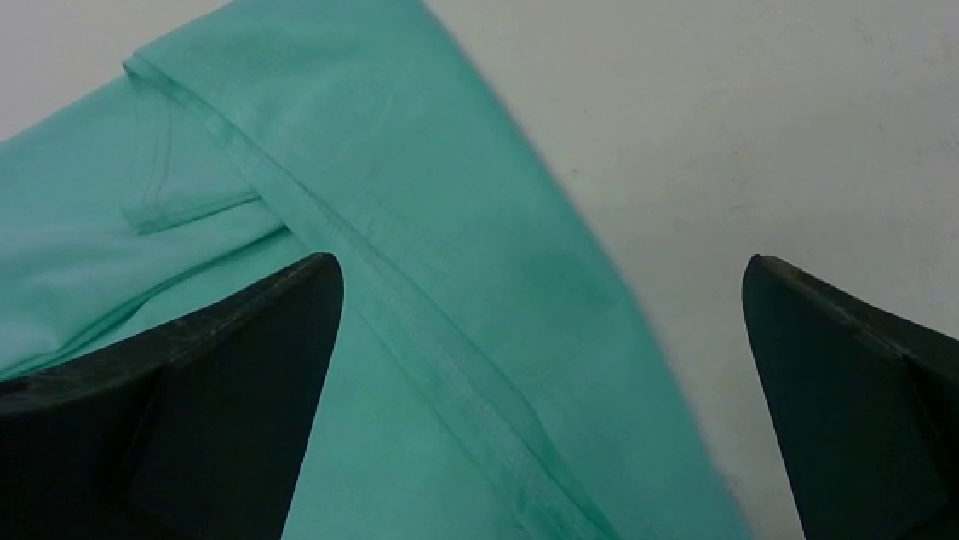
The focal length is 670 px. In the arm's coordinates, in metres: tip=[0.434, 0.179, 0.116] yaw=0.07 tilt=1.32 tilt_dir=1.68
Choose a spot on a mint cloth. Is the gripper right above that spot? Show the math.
Mint cloth: pixel (505, 436)
Going straight down, the gripper lands at: (582, 354)
Error right in the image ≈ -0.028 m
Error up in the image ≈ -0.028 m
Image right, in the arm's axes = (cos(yaw), sin(yaw)) = (cos(0.07), sin(0.07)) = (0.998, 0.070)
Image up, in the arm's axes = (-sin(yaw), cos(yaw)) = (-0.070, 0.998)
Move = error right × image right + error up × image up = -0.028 × (0.998, 0.070) + (-0.028) × (-0.070, 0.998) = (-0.026, -0.030) m
Target = tip + move = (0.434, 0.179) + (-0.026, -0.030) = (0.408, 0.149) m
Length of the move = √((-0.026)² + (-0.030)²) = 0.040 m
Lined up (within 0.02 m)? 0.040 ≥ 0.02, so no
